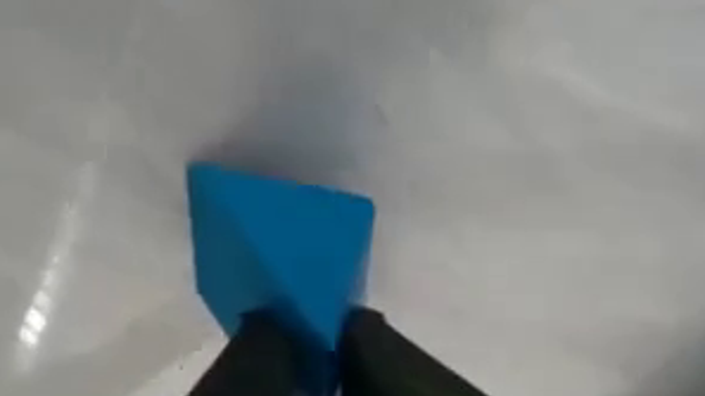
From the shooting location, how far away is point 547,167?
0.357 feet

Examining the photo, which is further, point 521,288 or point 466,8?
point 521,288

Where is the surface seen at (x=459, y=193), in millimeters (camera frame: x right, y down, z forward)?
(14, -1, 111)

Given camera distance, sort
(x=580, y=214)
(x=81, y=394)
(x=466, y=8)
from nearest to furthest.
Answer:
1. (x=466, y=8)
2. (x=580, y=214)
3. (x=81, y=394)

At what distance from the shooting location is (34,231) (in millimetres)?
113

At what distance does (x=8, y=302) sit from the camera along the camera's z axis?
123 mm

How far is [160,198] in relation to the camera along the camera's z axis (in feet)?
0.36

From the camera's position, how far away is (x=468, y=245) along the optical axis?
0.387 ft

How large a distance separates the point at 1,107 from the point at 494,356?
8.9cm

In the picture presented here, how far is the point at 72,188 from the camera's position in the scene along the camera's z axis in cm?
10.7

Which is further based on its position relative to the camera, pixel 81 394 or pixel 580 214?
pixel 81 394

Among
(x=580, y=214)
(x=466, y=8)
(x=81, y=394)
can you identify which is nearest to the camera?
(x=466, y=8)

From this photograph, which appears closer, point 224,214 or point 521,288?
point 224,214

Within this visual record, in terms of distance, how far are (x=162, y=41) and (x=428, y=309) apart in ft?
0.20

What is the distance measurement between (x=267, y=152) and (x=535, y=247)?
0.141 ft

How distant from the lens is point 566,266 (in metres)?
0.12

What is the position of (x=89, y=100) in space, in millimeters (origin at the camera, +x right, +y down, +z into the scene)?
(-34, -13, 98)

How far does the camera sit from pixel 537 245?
0.12m

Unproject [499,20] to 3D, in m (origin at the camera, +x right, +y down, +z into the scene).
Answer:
(0.017, -0.021, 0.094)

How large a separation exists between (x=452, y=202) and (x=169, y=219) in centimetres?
4.1

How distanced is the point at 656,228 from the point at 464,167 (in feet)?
0.10

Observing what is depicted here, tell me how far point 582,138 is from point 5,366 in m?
0.10

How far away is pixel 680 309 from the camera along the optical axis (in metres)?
0.13
